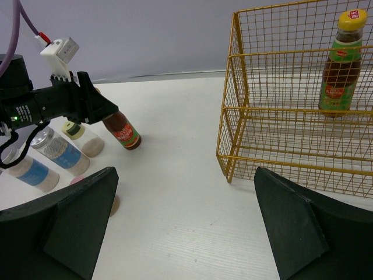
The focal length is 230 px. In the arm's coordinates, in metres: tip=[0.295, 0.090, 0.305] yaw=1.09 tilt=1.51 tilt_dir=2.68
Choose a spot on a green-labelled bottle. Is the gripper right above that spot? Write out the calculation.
Green-labelled bottle: at (341, 64)
Where the gripper would land: (242, 257)
Gap right in the picture ≈ 0.199 m
Gap up in the picture ≈ 0.221 m
Picture right, in the arm's axes = (cos(yaw), sin(yaw)) = (cos(1.09), sin(1.09)) = (0.462, 0.887)
Picture up, in the arm's axes = (-sin(yaw), cos(yaw)) = (-0.887, 0.462)
Move = gap right · picture right + gap up · picture up = 0.199 · (0.462, 0.887) + 0.221 · (-0.887, 0.462) = (-0.104, 0.279) m
Goal = tip + move = (0.295, 0.090) + (-0.104, 0.279) = (0.191, 0.369) m
Distance to move = √((-0.104)² + 0.279²) = 0.298 m
Lined up (within 0.02 m)? 0.298 ≥ 0.02, so no
